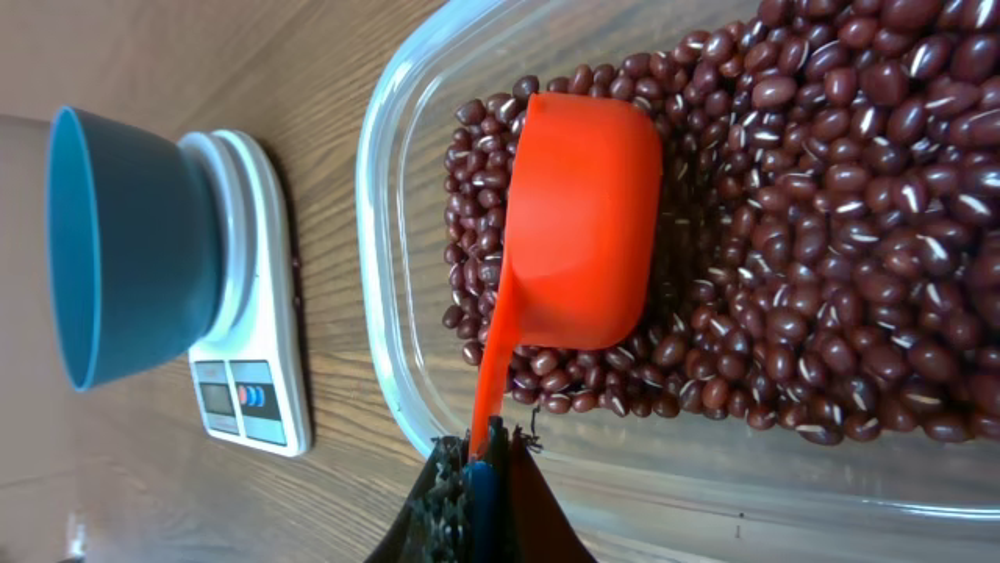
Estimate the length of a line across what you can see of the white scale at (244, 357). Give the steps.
True span ≈ 21.3 cm
Edge pixels: (223, 130), (255, 447)
Span in pixels = √((255 − 223)² + (447 − 130)²) = 319 px
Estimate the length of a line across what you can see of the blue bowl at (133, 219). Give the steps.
True span ≈ 13.7 cm
Edge pixels: (125, 126), (143, 369)
Span in pixels = √((143 − 125)² + (369 − 126)²) = 244 px
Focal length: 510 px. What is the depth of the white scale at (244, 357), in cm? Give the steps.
Distance = focal length × true span ÷ span in pixels = 510 × 21.3 ÷ 319 = 34.1 cm
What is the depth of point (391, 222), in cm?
14.4
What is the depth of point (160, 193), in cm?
27.1
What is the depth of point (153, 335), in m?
0.281
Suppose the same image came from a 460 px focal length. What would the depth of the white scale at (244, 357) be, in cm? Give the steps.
Distance = focal length × true span ÷ span in pixels = 460 × 21.3 ÷ 319 = 30.7 cm
